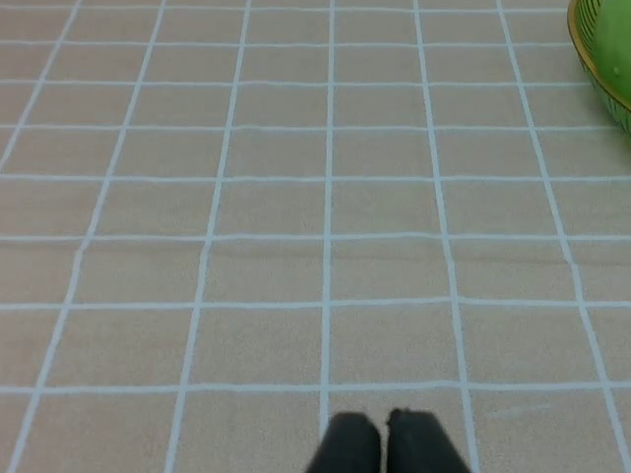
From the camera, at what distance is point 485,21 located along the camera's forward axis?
0.492 metres

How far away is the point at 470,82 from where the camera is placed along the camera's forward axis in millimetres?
443

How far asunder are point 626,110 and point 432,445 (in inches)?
11.96

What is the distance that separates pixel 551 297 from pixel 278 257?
10.4 cm

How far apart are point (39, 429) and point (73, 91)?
0.676 ft

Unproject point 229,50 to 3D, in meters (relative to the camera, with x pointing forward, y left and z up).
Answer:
(0.469, 0.044, 0.097)

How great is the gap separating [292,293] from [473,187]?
0.326 ft

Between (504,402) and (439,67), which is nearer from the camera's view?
(504,402)

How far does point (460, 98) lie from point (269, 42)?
11.1cm

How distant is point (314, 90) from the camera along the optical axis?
0.437 meters

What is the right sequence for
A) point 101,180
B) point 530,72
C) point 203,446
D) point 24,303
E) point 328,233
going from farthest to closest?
point 530,72, point 101,180, point 328,233, point 24,303, point 203,446

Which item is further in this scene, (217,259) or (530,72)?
(530,72)

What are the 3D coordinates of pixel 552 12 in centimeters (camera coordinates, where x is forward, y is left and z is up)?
(50.0, -13.4, 12.7)

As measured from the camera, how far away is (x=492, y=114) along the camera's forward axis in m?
0.420

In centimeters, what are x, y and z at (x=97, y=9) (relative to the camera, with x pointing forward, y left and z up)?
(50.5, 12.0, 12.6)

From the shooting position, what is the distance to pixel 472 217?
0.360 m

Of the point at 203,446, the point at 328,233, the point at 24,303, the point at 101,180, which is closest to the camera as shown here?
the point at 203,446

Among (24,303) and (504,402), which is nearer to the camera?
(504,402)

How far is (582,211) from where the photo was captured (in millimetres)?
361

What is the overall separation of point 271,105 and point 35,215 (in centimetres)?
12.3

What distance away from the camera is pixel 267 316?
1.042ft

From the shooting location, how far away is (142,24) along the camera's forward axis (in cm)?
49.2

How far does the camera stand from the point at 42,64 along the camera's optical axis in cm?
45.9
